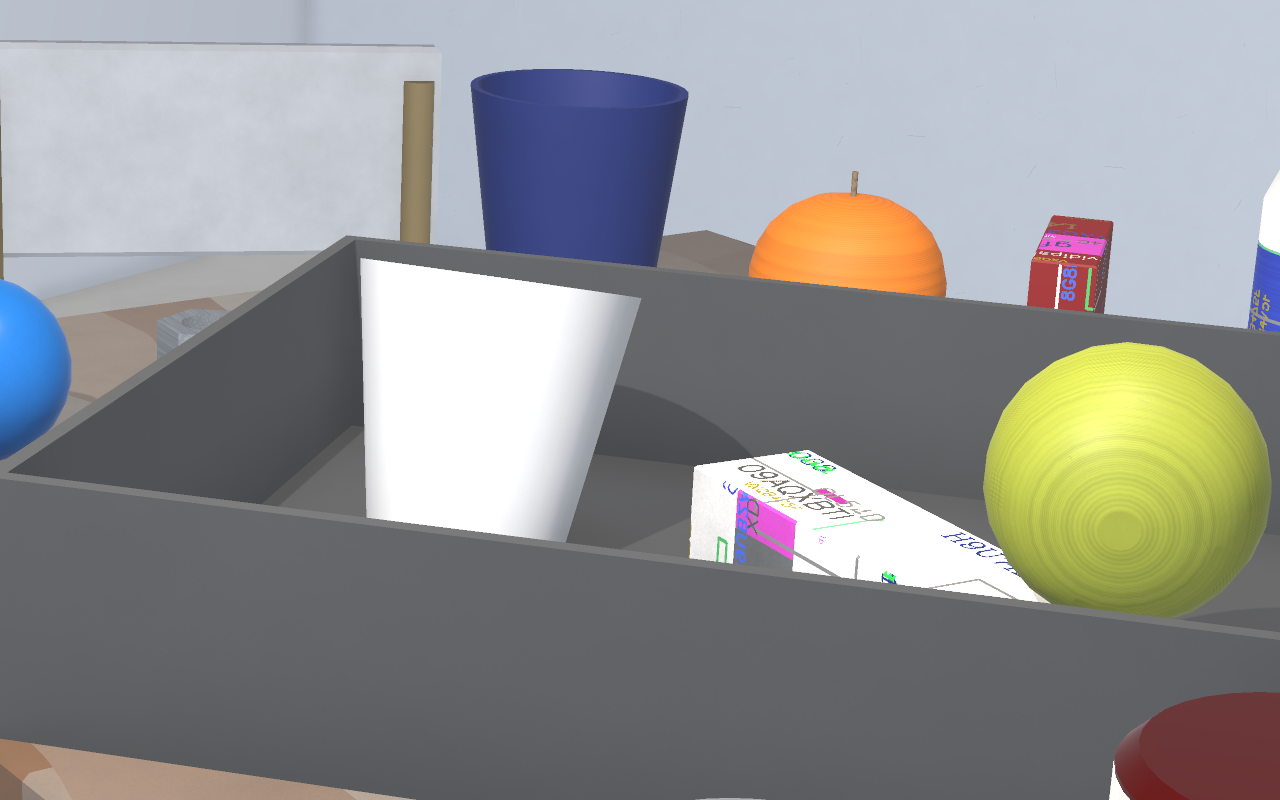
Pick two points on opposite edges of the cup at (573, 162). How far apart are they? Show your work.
Real span ≈ 8.2 cm
Opposite edges: (477, 153), (673, 173)
Apparent span = sqrt((673 - 477)^2 + (173 - 153)^2) = 197 px
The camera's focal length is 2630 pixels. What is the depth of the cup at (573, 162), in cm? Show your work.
Distance = focal length * real span / apparent span = 2630 * 8.2 / 197 = 109.5 cm
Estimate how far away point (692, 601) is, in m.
0.66
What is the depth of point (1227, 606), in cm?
85.4
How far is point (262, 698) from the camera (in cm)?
69.4
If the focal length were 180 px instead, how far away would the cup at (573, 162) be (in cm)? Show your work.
Distance = focal length * real span / apparent span = 180 * 8.2 / 197 = 7.5 cm
